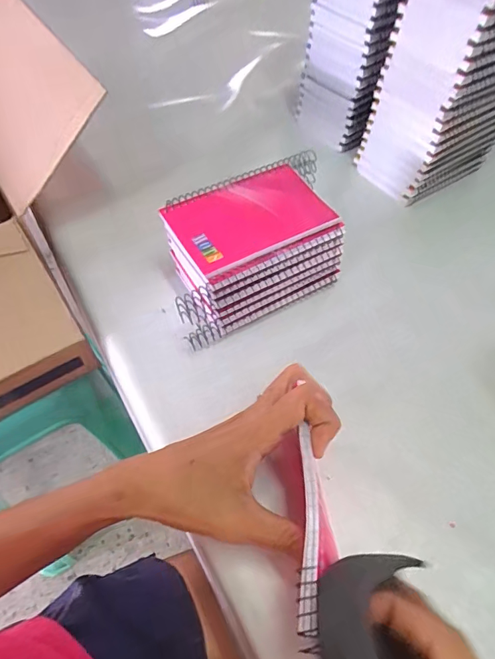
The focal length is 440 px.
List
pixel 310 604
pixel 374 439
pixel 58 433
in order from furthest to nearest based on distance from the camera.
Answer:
1. pixel 58 433
2. pixel 374 439
3. pixel 310 604

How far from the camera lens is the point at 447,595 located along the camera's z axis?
277mm

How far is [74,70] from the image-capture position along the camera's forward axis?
614 mm

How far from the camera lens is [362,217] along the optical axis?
18.17 inches

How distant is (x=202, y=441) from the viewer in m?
0.271

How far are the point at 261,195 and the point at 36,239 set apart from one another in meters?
0.222

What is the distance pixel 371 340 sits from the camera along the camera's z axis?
39.0 centimetres

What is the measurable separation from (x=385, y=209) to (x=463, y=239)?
3.40 inches

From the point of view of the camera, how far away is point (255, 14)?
71.9 cm

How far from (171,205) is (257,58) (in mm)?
399

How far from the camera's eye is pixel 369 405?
1.171ft

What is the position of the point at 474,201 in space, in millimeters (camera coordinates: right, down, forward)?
(248, -139, 475)

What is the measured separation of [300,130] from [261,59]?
16.3cm

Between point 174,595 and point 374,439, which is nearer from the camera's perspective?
point 374,439

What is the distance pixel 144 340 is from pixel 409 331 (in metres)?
0.245

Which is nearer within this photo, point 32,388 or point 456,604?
point 456,604

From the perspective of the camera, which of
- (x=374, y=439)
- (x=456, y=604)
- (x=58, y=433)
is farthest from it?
(x=58, y=433)

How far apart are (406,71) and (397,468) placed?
370mm

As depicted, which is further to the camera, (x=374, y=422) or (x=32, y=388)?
(x=32, y=388)

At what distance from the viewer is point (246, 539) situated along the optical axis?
249 mm

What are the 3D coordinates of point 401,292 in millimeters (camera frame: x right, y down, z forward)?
(147, -36, 417)

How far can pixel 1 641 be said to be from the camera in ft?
1.236

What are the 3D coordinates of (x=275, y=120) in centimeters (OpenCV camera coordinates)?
(3.5, -25.8, 53.7)
